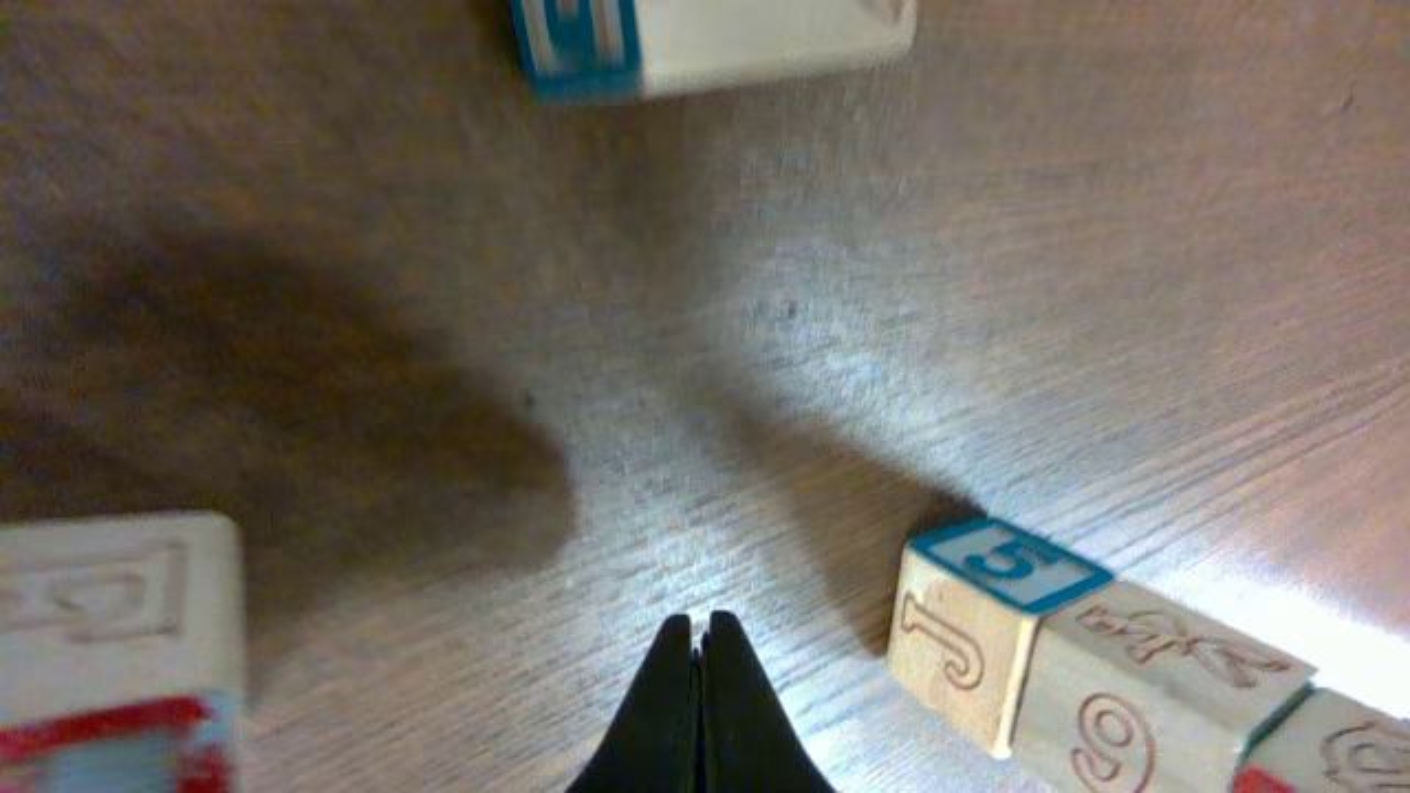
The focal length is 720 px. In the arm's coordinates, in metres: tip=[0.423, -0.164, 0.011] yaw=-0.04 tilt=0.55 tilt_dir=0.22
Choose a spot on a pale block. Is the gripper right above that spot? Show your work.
Pale block: pixel (1157, 690)
Where the gripper would land: (634, 577)
Gap right in the image ≈ 0.064 m
Gap up in the image ≈ -0.012 m
Image right, in the arm's axes = (cos(yaw), sin(yaw)) = (cos(-0.04), sin(-0.04)) = (0.999, -0.040)
Image up, in the arm's axes = (-sin(yaw), cos(yaw)) = (0.040, 0.999)
Move = gap right · image right + gap up · image up = 0.064 · (0.999, -0.040) + (-0.012) · (0.040, 0.999) = (0.063, -0.015) m
New position = tip + move = (0.423, -0.164) + (0.063, -0.015) = (0.486, -0.179) m
Length of the move = √(0.063² + (-0.015)²) = 0.065 m
Lined up (within 0.02 m)? 0.065 ≥ 0.02, so no
